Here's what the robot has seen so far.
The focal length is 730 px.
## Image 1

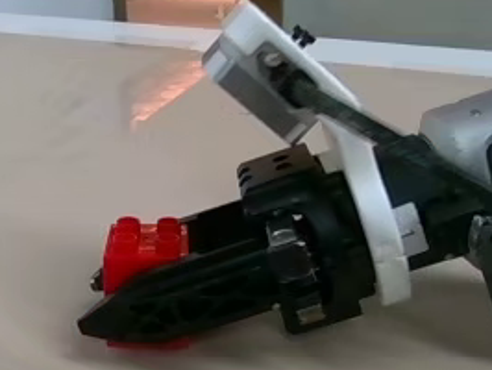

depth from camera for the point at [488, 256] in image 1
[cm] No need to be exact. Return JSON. {"value_cm": 10}
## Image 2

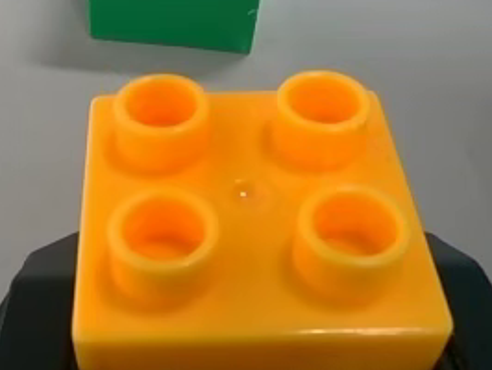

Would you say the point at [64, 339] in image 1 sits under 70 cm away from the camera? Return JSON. {"value": true}
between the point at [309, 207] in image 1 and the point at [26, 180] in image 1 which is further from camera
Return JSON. {"value": "point at [26, 180] in image 1"}
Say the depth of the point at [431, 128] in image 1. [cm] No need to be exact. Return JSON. {"value_cm": 27}
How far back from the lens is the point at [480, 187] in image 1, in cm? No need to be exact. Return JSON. {"value_cm": 24}
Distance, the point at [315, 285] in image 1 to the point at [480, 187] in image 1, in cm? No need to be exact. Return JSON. {"value_cm": 6}
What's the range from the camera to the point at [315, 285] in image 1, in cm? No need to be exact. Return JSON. {"value_cm": 25}
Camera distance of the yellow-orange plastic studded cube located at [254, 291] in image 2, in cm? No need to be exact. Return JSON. {"value_cm": 6}
